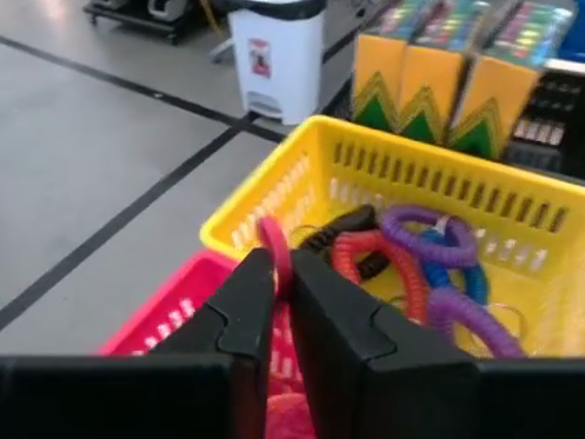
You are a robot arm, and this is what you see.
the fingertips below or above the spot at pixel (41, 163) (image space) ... below
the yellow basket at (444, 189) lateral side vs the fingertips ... right
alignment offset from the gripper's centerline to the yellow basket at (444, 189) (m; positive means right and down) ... [0.10, 0.02]
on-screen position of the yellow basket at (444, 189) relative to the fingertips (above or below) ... above
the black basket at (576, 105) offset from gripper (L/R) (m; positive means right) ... 0.20
